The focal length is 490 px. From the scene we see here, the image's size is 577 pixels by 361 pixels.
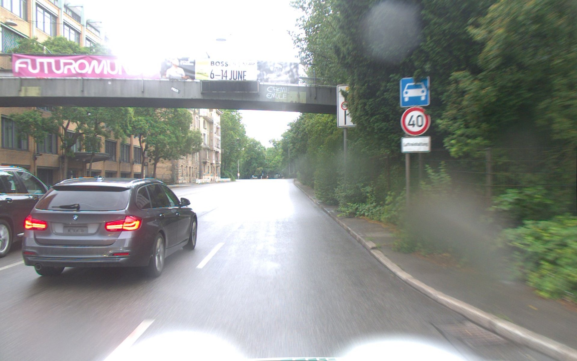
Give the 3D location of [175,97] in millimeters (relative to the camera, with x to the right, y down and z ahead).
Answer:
(-5097, -3298, 21070)

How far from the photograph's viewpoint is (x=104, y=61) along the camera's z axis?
20.7 metres

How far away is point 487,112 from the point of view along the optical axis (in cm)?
860

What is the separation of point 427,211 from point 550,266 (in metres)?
4.75

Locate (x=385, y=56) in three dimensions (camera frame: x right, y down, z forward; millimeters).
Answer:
(2047, -2551, 10747)

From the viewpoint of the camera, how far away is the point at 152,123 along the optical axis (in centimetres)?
6590

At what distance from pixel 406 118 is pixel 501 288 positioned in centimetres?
480

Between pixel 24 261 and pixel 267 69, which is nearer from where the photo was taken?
pixel 24 261

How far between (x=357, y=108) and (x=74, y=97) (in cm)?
1388

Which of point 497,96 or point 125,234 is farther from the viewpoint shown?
point 497,96

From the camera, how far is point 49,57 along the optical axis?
2003cm

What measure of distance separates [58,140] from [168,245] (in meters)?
52.9

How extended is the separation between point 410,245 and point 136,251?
5504 millimetres

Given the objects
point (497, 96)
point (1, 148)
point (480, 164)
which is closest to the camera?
point (497, 96)

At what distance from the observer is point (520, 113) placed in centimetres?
981

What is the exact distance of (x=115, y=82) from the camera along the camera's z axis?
20.9 meters

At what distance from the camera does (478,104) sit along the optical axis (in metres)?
8.57

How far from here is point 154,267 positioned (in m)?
7.00

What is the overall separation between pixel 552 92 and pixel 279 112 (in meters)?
16.7

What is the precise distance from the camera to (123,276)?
602cm

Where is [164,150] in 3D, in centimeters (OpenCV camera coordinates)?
(-2041, -408, 7687)

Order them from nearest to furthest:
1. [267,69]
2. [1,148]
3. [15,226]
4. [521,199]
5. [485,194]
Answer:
[15,226]
[521,199]
[485,194]
[267,69]
[1,148]

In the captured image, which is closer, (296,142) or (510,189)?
(510,189)
